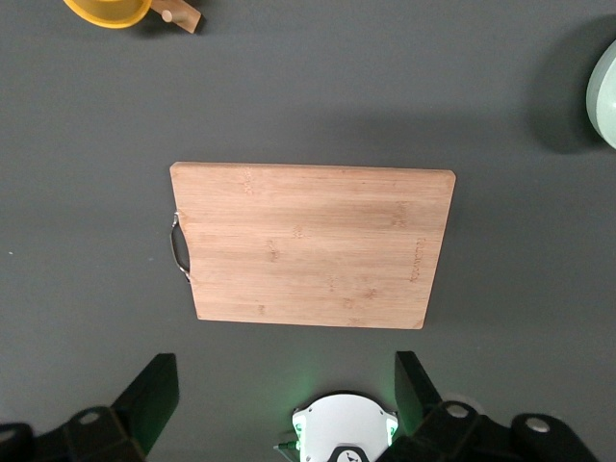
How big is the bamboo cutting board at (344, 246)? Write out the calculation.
True size ≈ 32.4 cm
Endpoints: (186, 240), (439, 250)
Size in the image = √((439 - 186)² + (250 - 240)²) = 253 px
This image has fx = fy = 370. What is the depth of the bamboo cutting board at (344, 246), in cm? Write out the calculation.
Depth = focal length · true size / size in the image = 370 · 32.4 / 253 = 47.4 cm
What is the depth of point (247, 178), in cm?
43.6
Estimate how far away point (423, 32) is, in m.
0.365
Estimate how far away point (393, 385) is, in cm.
61.9
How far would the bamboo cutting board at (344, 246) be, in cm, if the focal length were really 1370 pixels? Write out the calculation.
Depth = focal length · true size / size in the image = 1370 · 32.4 / 253 = 175.4 cm
